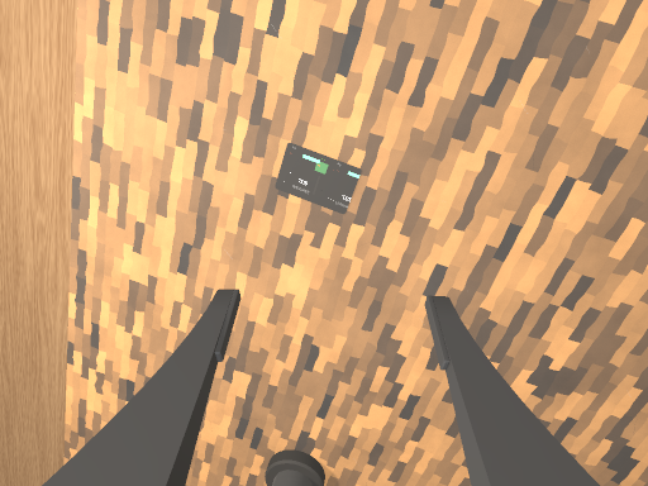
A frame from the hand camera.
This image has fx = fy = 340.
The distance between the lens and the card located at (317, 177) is 37.9 cm.
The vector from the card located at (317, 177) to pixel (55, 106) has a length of 139.7 cm.
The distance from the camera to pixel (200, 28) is 35.1 cm.
